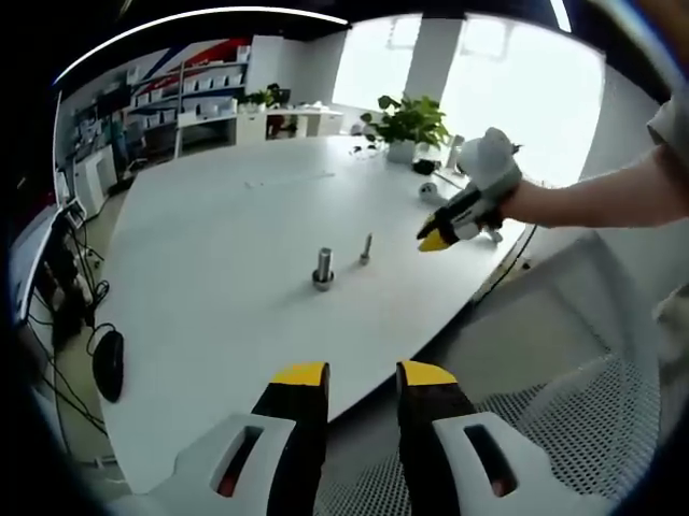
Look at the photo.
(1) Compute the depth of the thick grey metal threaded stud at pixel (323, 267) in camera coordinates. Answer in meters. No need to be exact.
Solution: 0.33 m
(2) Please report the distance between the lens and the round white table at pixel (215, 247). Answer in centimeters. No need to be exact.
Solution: 38 cm
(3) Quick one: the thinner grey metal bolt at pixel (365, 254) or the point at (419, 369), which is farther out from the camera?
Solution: The thinner grey metal bolt at pixel (365, 254)
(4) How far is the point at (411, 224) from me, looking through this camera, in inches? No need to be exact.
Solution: 22 in
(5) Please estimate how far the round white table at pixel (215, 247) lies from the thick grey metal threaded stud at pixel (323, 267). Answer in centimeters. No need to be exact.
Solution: 23 cm
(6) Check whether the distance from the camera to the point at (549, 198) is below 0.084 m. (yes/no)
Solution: No
